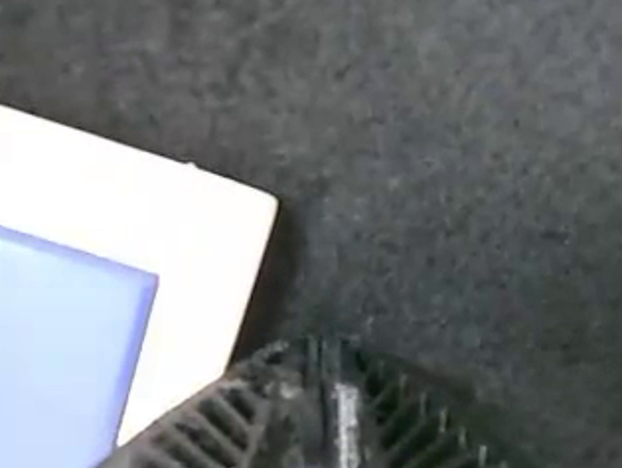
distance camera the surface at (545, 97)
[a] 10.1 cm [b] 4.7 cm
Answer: a
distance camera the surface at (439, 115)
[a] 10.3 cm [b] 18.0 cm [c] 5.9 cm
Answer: a
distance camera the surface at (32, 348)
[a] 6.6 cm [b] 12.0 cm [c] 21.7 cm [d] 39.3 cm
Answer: b
